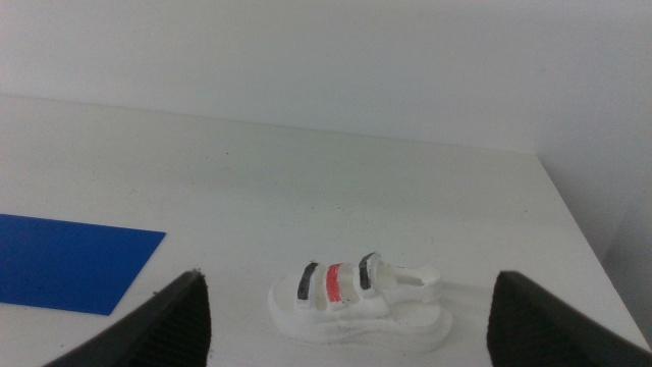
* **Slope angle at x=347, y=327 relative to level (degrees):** 86
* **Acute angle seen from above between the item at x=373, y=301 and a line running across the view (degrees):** 1
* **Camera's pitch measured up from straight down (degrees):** 62
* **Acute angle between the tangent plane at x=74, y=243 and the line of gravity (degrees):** 90
